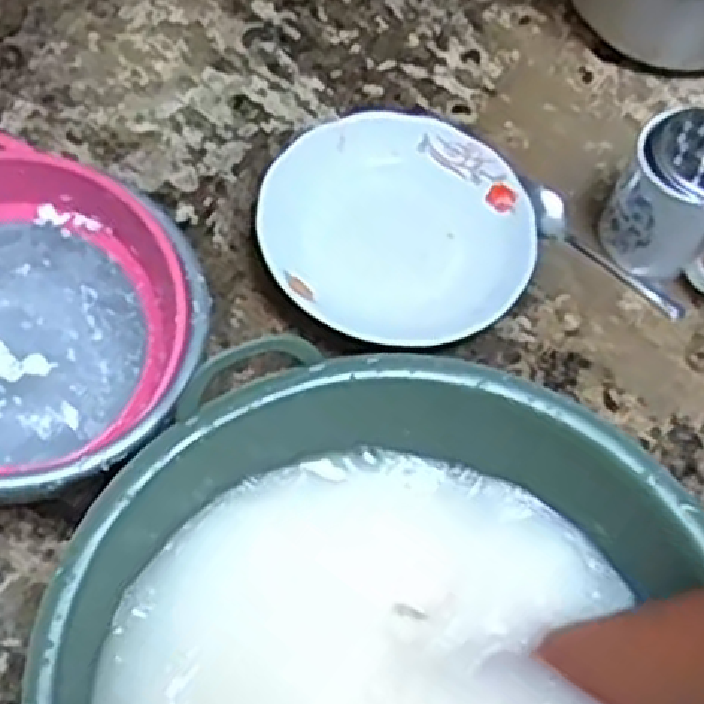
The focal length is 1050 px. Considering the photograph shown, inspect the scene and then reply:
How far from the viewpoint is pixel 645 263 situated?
79.7cm

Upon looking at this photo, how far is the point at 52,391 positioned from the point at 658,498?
363 millimetres

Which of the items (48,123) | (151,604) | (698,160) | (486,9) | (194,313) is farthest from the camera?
(486,9)

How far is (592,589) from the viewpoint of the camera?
60.3 cm

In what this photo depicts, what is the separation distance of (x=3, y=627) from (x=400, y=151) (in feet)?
1.459

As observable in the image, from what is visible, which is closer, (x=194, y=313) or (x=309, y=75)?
(x=194, y=313)

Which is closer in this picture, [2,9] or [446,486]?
[446,486]

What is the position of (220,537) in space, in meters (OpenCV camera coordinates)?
(-0.074, 0.104, 0.584)

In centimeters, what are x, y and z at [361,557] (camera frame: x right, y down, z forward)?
(0.6, 11.8, 60.2)

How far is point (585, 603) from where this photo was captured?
0.600m

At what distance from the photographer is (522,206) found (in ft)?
2.590

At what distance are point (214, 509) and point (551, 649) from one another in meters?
0.199

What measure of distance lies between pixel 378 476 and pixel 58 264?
254 millimetres

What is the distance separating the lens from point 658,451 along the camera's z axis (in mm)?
733

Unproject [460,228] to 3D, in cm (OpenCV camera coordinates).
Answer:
(7.8, -8.9, 79.0)

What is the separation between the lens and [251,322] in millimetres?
753

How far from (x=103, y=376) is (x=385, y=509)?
0.653ft

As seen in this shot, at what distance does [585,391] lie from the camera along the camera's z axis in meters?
0.754

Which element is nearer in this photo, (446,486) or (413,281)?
(446,486)

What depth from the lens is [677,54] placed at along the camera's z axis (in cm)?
88.5

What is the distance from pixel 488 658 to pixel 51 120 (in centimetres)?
52.7

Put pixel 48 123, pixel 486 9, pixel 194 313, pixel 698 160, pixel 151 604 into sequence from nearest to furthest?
1. pixel 151 604
2. pixel 194 313
3. pixel 698 160
4. pixel 48 123
5. pixel 486 9

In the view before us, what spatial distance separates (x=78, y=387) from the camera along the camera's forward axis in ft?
2.154
